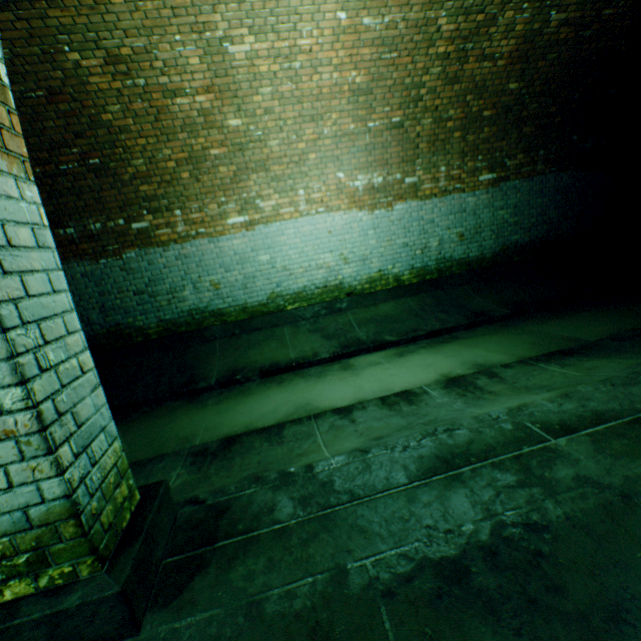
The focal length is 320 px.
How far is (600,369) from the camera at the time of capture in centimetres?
303

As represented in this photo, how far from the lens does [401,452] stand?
6.57ft

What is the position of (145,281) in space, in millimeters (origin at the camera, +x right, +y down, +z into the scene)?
(-3112, -687, 5707)

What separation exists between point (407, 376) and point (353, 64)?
4.72m

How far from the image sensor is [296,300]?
20.6ft

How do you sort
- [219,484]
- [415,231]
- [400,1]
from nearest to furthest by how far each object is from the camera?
[219,484]
[400,1]
[415,231]

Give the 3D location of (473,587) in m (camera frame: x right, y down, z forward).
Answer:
(0.60, 1.05, 1.25)

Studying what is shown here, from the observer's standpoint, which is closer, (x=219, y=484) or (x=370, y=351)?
(x=219, y=484)

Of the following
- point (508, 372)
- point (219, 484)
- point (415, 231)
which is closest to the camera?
point (219, 484)

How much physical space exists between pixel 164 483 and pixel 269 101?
212 inches

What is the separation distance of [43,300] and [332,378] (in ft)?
11.7

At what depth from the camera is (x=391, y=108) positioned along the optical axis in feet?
18.1

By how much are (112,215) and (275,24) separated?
377cm

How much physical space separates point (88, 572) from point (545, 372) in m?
3.81

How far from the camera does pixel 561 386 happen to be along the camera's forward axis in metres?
2.72

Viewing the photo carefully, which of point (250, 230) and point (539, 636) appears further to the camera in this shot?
point (250, 230)

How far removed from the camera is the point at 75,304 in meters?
5.58

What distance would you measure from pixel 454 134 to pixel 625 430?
19.5 feet

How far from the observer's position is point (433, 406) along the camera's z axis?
3010 millimetres

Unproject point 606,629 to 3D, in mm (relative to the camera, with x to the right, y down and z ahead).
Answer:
(1023, 1105, 1146)

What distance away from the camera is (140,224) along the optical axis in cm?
548

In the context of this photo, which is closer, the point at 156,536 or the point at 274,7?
the point at 156,536

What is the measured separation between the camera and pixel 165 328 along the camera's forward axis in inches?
233
